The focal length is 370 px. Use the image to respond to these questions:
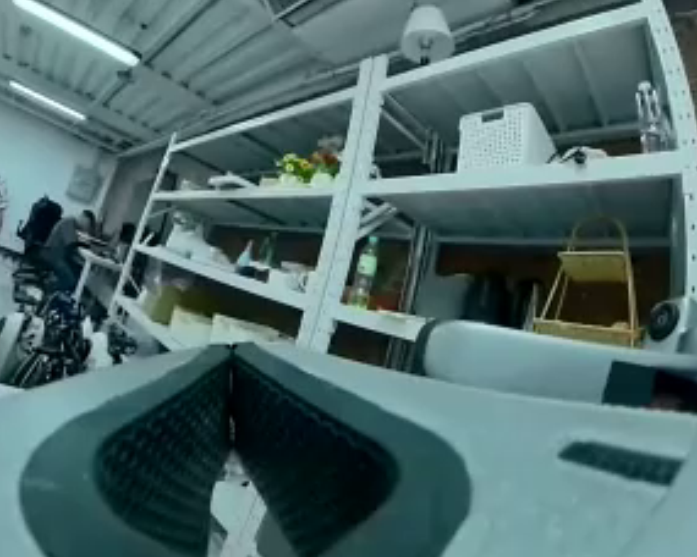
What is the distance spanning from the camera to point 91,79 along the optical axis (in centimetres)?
350.4

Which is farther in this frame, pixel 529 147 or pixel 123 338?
pixel 123 338

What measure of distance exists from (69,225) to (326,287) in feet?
12.501

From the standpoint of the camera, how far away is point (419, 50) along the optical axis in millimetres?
1384

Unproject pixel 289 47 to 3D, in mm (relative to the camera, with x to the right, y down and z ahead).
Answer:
(-382, -1827, 2596)

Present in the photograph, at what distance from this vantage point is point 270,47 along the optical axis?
103.93 inches

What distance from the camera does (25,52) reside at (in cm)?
287.5

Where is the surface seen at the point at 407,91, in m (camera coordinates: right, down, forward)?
(0.260, -0.698, 1.365)

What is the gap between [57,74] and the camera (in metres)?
3.421

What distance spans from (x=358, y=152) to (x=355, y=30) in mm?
1143

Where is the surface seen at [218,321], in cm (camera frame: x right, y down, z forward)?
(-57.5, 21.5, 168.6)

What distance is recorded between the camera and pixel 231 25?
2377 millimetres

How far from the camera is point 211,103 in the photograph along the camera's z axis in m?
3.800

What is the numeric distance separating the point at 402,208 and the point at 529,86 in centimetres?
62.7

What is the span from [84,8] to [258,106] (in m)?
1.939

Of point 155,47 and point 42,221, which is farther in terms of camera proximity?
point 42,221

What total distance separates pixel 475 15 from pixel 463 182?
122.5cm

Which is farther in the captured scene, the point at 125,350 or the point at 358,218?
the point at 125,350

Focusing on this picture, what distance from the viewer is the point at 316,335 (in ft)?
4.187

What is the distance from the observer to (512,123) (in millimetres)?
1115

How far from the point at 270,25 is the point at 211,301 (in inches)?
82.38

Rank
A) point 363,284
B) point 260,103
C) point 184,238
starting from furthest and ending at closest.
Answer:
point 260,103 > point 184,238 > point 363,284

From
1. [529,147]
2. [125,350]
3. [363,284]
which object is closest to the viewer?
[529,147]
